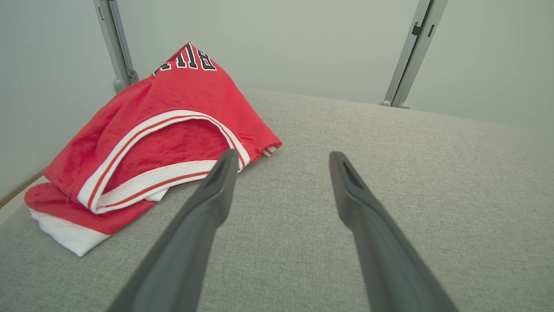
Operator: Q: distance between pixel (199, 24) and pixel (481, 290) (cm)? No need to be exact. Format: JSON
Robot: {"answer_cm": 89}
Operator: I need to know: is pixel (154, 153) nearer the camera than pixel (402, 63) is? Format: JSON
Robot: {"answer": true}
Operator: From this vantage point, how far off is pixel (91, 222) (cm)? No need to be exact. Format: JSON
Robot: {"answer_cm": 20}
